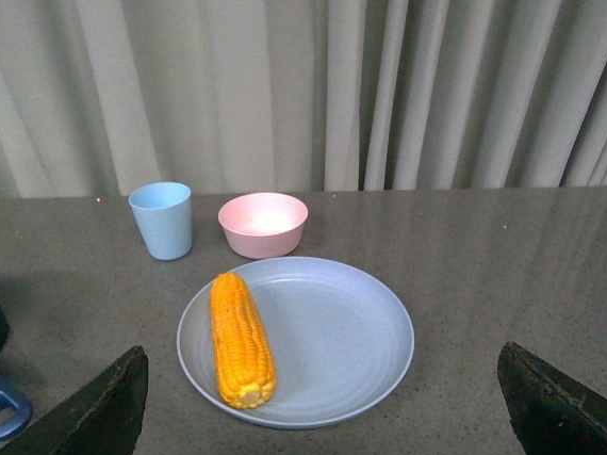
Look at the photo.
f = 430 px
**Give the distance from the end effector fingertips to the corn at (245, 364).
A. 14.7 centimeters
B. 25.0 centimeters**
B. 25.0 centimeters

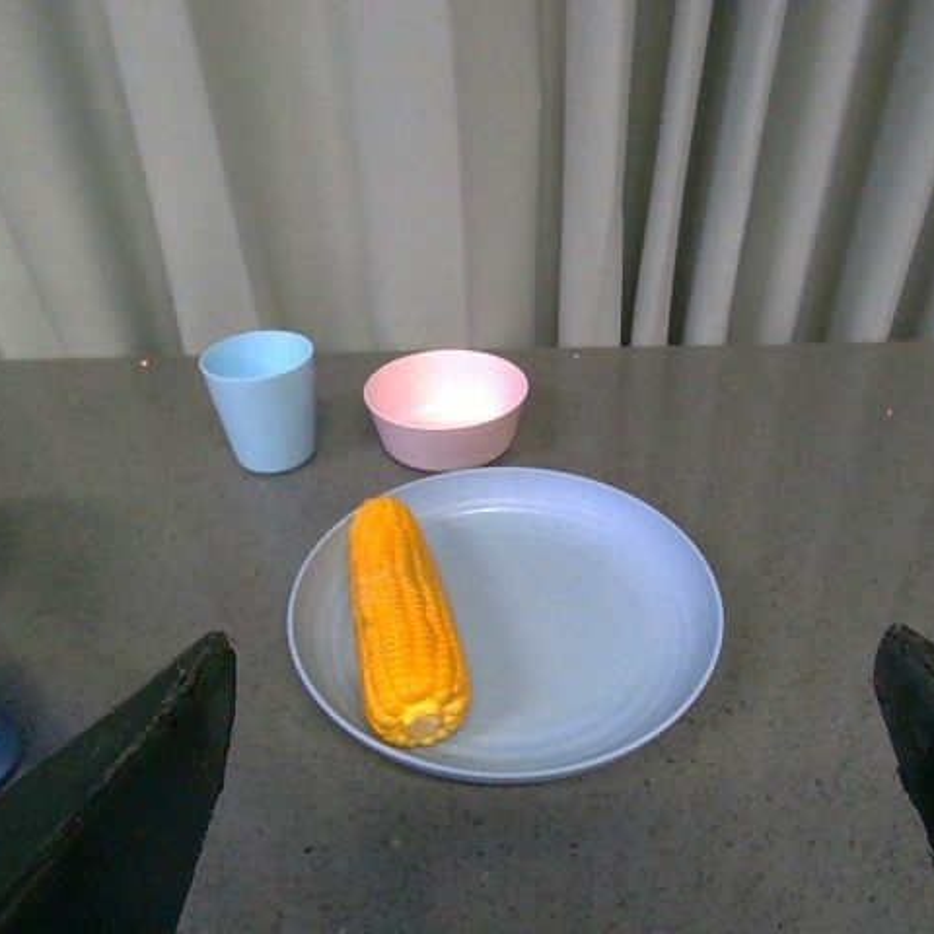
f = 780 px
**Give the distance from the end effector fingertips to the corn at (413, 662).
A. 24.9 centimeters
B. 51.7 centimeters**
A. 24.9 centimeters

